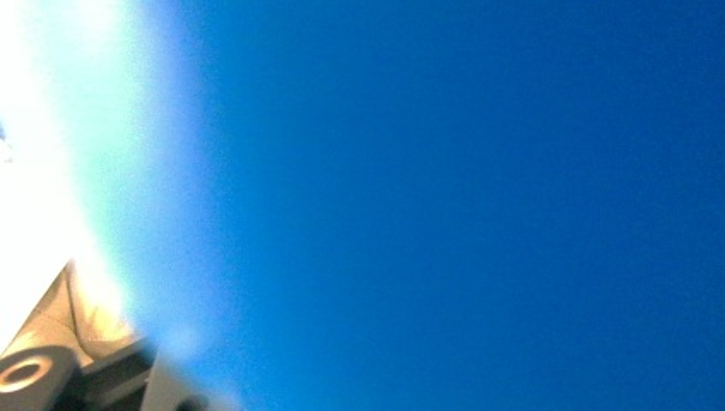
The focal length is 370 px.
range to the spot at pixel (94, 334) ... 306 millimeters
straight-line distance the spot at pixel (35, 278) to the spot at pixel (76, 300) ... 35 millimeters
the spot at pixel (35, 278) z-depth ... 272 millimeters
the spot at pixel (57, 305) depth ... 283 millimeters
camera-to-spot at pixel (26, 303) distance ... 261 millimeters
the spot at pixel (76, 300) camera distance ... 297 millimeters
